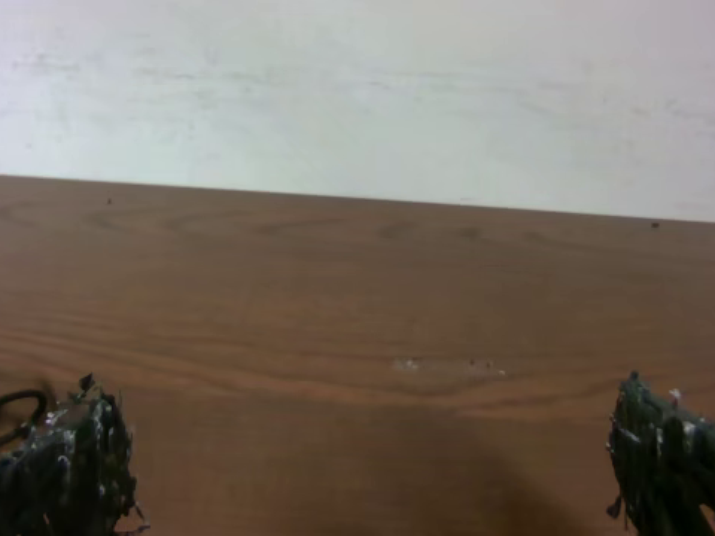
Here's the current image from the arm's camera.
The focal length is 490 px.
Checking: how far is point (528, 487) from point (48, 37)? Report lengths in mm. 651 mm
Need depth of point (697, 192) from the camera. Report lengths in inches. 22.9 in
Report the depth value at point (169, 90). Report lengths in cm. 56.5 cm
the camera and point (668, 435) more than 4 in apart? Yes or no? No
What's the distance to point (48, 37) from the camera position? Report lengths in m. 0.545 m
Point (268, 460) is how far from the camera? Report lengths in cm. 28.4 cm
